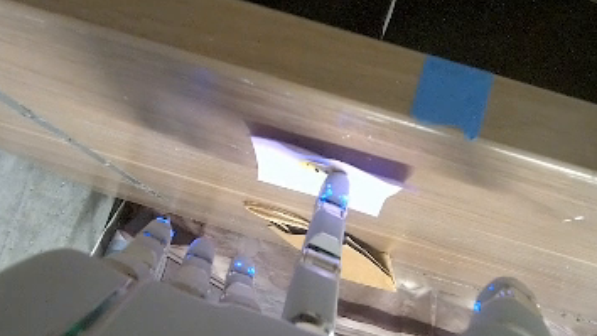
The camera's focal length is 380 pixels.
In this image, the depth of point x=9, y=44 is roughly 15.5 cm.
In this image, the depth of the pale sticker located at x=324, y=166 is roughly 18.6 cm.
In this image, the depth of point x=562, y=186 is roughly 14.1 cm.
